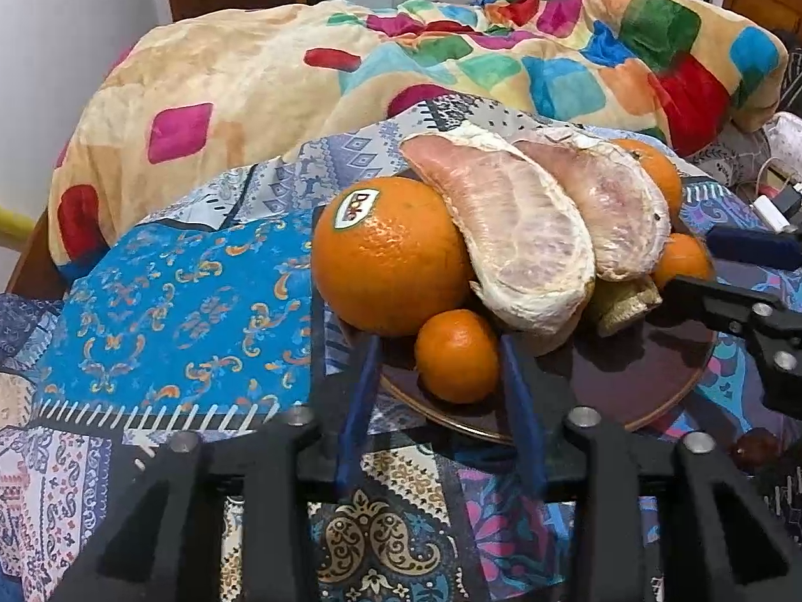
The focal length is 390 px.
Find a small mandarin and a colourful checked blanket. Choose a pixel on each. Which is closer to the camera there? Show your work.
Small mandarin: pixel (458, 355), depth ≈ 12.3 cm
Colourful checked blanket: pixel (505, 49), depth ≈ 55.3 cm
Compare the depths: 12.3 < 55.3
Closer: small mandarin
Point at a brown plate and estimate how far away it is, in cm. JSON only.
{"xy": [627, 381], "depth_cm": 14.3}
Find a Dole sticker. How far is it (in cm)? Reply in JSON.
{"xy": [356, 209], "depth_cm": 13.7}
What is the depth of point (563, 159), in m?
0.171
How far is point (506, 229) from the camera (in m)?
0.134
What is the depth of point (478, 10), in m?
0.871
